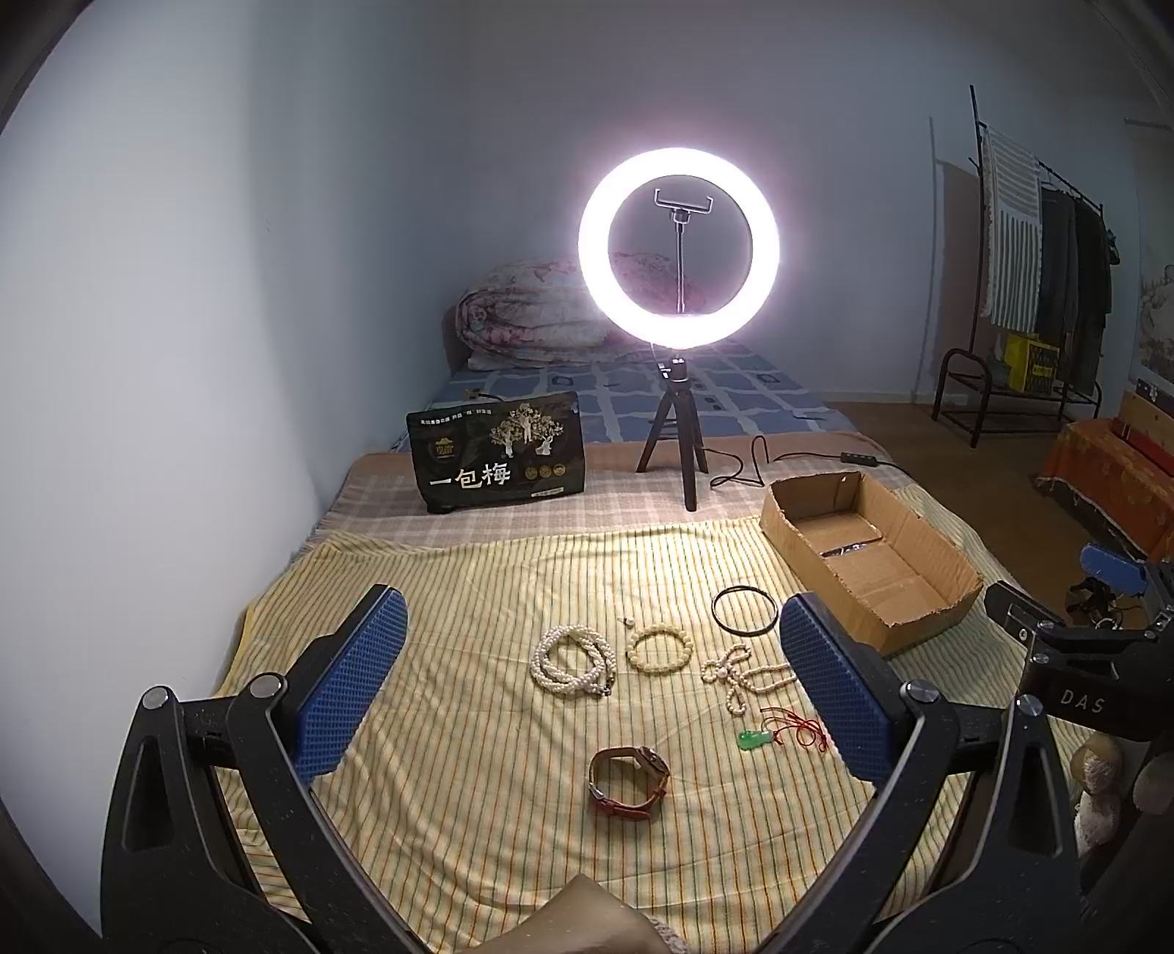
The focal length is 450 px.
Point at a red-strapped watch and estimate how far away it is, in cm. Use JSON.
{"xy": [646, 756], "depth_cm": 27.9}
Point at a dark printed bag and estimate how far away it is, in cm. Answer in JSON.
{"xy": [486, 452], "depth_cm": 60.6}
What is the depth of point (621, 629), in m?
0.420
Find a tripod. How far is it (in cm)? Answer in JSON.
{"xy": [682, 425], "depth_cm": 61.2}
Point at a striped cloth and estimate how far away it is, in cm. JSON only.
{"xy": [458, 793], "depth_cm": 26.4}
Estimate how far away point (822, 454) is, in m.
0.738
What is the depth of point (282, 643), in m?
0.371
